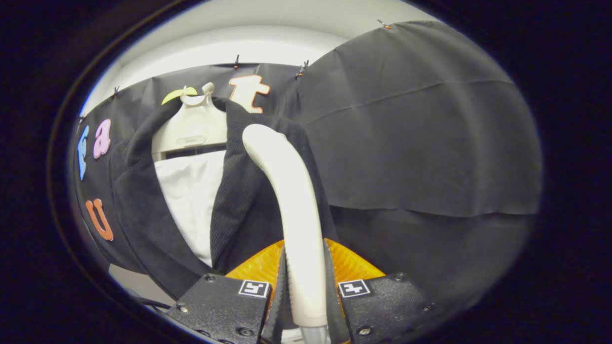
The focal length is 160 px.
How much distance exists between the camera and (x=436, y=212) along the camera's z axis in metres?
0.289

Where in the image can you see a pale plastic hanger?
(192, 127)

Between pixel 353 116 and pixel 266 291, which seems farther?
pixel 353 116

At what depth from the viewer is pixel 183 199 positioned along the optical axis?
178 millimetres

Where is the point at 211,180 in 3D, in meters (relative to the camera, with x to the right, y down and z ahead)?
(-0.134, 0.014, 0.199)

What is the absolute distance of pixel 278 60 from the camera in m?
0.733

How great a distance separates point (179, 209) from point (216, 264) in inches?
4.47

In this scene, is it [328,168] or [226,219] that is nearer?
[226,219]

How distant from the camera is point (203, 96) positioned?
20.4 centimetres

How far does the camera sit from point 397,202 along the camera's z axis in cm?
39.3

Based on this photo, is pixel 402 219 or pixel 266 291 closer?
pixel 266 291

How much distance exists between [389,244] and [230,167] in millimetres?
519

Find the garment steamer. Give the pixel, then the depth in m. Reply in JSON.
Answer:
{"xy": [289, 194], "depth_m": 0.113}

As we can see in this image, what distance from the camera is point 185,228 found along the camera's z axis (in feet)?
0.563

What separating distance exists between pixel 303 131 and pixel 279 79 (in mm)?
725

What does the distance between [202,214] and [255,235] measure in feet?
0.288

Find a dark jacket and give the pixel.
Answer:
[139, 208]

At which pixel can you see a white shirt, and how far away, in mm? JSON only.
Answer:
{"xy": [192, 194], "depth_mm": 185}

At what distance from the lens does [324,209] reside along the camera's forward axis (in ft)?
0.988

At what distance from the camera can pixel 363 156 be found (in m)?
0.476

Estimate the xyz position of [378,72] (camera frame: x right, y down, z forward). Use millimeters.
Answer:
(230, -371, 375)
